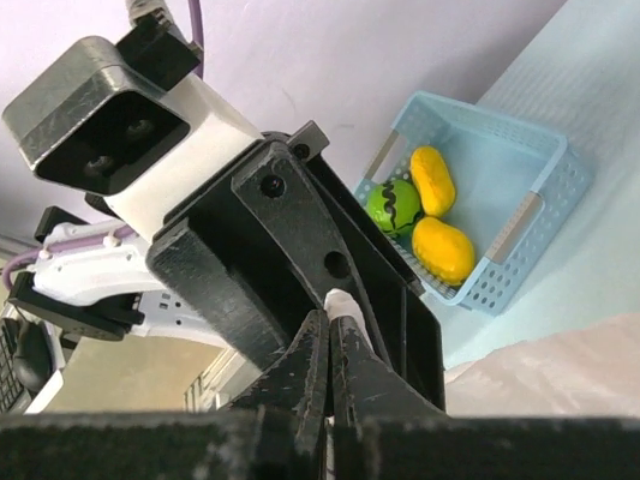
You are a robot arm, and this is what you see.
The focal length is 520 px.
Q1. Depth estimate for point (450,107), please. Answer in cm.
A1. Estimated at 68 centimeters.

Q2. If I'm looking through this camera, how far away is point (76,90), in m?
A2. 0.15 meters or so.

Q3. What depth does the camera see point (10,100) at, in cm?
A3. About 67 centimeters.

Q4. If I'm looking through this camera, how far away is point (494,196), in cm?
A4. Close to 65 centimeters.

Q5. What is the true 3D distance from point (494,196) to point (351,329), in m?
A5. 0.58 meters

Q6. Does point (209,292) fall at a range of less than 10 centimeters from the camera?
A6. No.

